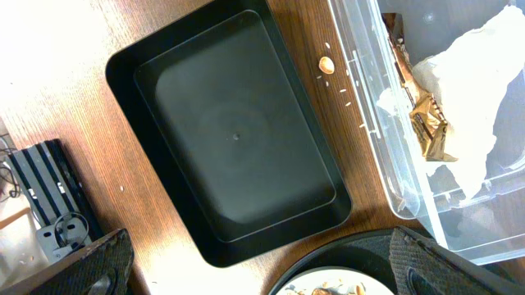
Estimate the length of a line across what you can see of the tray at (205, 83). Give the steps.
True size ≈ 27.5 cm
Edge pixels: (177, 20), (276, 246)
Size in pixels = √((276 - 177)² + (246 - 20)²) = 247 px
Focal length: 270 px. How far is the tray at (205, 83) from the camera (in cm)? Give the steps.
Depth = focal length · true size / size in pixels = 270 · 27.5 / 247 = 30.1 cm
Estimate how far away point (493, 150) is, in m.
0.308
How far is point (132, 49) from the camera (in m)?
0.279
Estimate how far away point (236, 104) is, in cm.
31.8
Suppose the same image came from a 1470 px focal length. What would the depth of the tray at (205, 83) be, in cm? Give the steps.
Depth = focal length · true size / size in pixels = 1470 · 27.5 / 247 = 163.7 cm
